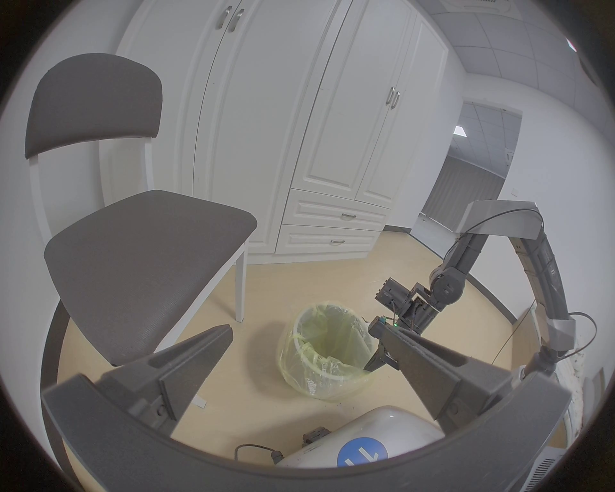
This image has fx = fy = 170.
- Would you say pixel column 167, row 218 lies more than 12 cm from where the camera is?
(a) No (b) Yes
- (b) Yes
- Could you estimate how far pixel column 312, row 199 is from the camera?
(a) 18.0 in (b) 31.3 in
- (b) 31.3 in
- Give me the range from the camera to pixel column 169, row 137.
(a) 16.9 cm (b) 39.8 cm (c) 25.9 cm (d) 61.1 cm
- (b) 39.8 cm
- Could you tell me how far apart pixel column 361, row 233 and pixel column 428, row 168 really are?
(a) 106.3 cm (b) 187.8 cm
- (b) 187.8 cm
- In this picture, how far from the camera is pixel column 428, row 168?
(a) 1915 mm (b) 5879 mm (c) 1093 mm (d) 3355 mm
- (a) 1915 mm
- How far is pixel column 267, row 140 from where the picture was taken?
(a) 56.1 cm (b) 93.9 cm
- (a) 56.1 cm
